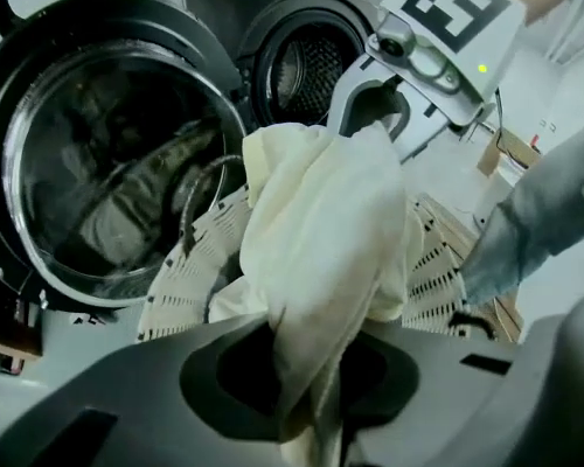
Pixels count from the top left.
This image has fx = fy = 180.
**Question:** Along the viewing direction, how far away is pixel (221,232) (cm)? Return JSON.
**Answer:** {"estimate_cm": 23.7}

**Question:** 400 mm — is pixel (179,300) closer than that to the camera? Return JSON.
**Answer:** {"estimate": true}

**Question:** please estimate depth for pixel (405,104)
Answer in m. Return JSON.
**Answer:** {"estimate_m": 0.109}

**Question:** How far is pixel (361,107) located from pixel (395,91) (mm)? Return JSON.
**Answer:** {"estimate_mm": 38}

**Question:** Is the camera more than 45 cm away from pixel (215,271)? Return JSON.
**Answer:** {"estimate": false}

